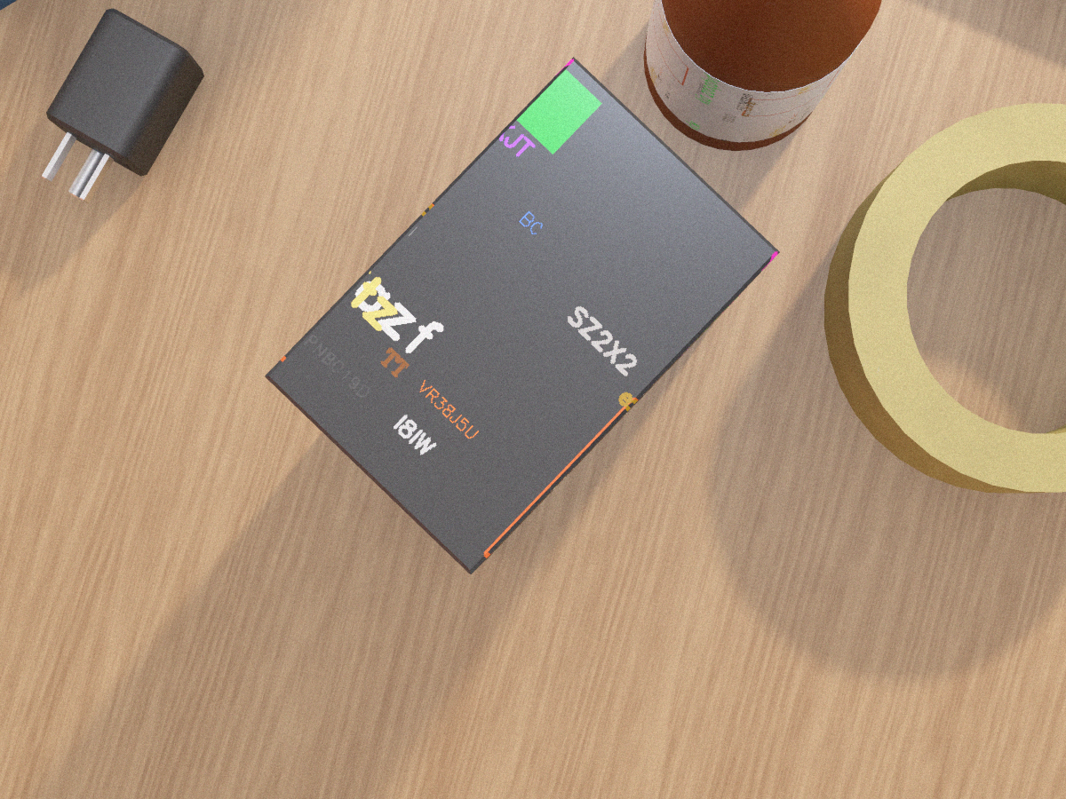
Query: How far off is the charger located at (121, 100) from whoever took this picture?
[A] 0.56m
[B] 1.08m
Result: A
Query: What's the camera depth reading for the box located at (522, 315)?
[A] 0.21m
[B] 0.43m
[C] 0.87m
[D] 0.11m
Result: B
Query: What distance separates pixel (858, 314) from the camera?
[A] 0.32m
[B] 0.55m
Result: B
